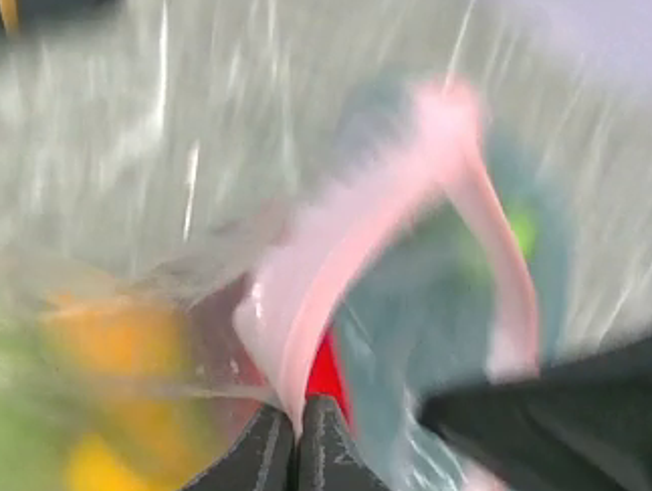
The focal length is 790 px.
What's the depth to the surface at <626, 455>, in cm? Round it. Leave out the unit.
23
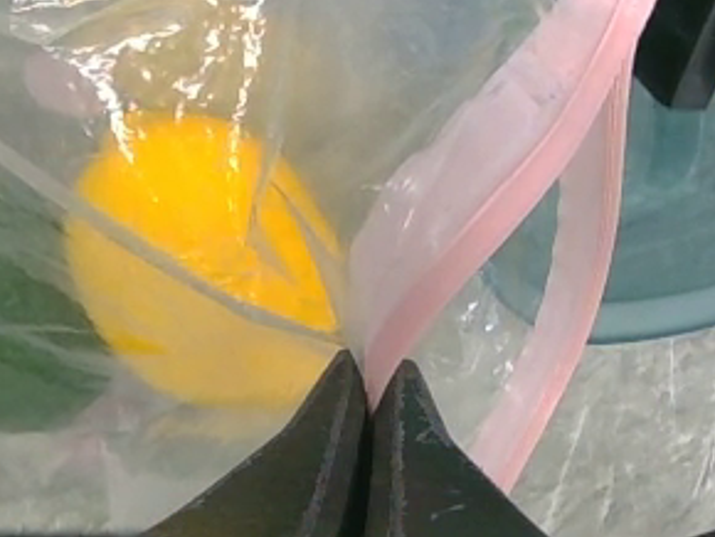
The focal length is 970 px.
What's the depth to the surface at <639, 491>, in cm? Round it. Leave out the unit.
50
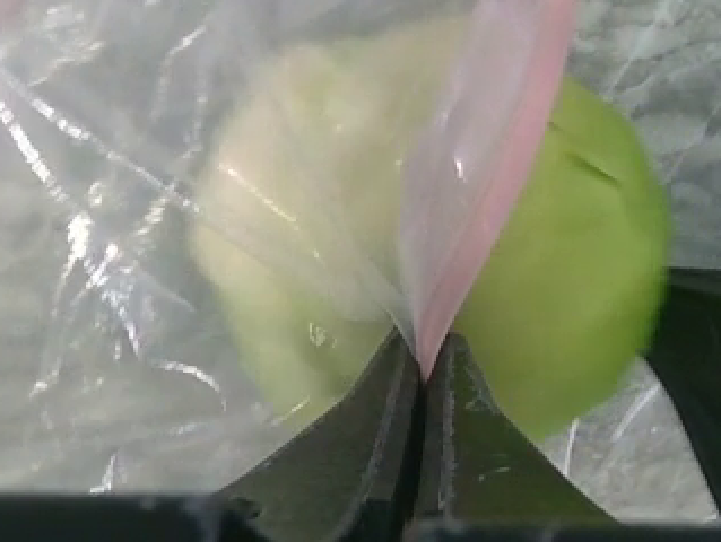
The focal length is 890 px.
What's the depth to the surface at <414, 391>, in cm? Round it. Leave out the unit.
12
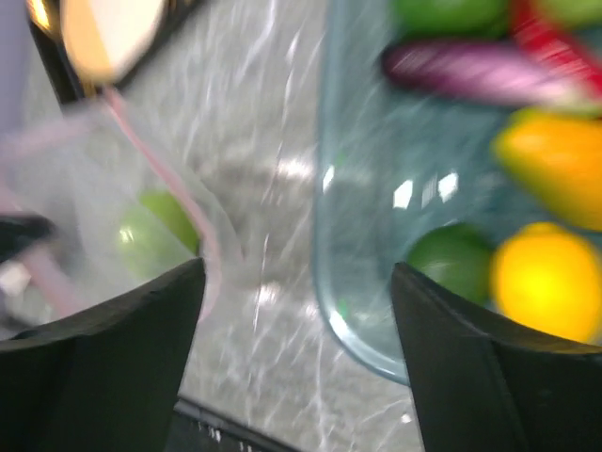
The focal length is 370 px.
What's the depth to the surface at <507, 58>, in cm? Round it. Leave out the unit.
26
